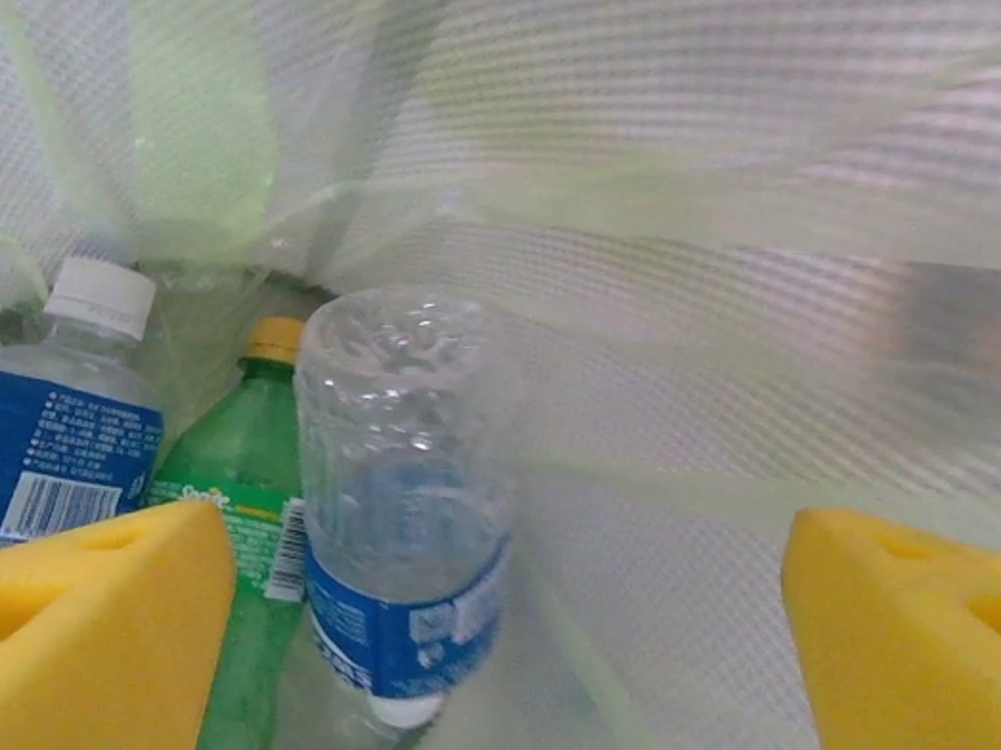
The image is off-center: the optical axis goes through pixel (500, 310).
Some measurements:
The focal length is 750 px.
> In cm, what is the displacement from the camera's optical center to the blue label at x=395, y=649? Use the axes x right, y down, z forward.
-3.0, 9.8, 21.5
